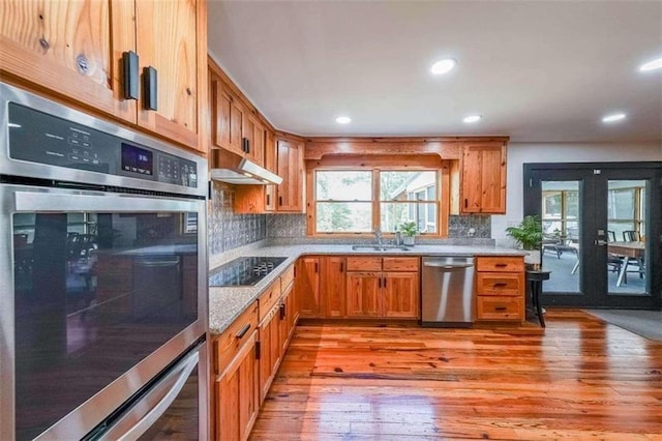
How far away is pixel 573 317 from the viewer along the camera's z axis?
4.14 meters

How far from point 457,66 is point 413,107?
823mm

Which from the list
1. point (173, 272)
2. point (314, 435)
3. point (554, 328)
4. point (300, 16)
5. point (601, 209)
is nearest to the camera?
point (173, 272)

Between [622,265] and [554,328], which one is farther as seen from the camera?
[622,265]

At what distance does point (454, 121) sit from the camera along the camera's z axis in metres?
3.47

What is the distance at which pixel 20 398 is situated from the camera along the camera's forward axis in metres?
0.56

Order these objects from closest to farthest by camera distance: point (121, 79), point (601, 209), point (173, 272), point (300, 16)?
1. point (121, 79)
2. point (173, 272)
3. point (300, 16)
4. point (601, 209)

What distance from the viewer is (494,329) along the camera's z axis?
3791mm

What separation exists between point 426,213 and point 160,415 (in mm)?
4115

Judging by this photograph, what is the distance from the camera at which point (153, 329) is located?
3.00ft

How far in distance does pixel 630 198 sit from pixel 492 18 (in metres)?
4.43

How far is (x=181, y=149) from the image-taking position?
42.7 inches

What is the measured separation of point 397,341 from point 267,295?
182cm

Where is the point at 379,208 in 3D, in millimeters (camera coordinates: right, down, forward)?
(662, -164, 4535)

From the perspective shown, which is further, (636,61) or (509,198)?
(509,198)

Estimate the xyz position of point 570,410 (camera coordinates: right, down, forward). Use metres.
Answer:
(1.63, 1.29, 2.25)

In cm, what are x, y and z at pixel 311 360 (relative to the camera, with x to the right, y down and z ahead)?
(-17, 126, 297)

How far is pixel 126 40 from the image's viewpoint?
2.74 ft

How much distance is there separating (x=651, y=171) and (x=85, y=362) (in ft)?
20.3

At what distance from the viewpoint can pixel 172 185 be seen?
99 cm

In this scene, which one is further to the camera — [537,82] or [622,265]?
[622,265]

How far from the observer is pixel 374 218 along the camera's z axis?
454 cm

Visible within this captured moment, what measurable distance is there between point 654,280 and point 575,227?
1.24 metres
